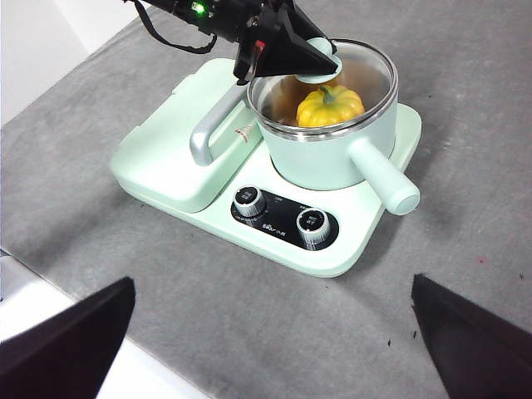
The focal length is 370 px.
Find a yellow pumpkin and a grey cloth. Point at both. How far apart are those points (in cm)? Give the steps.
Yellow pumpkin: pixel (329, 105), depth ≈ 43.7 cm
Grey cloth: pixel (248, 327), depth ≈ 40.9 cm
Difference in the image plane ≈ 26.6 cm
Depth difference = 43.7 − 40.9 = 2.8 cm
Total distance = √(difference in the image plane² + depth difference²) = √(26.6² + 2.8²) = 26.7 cm
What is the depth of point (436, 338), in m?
0.106
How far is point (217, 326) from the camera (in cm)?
41.8
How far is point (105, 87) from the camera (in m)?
0.803
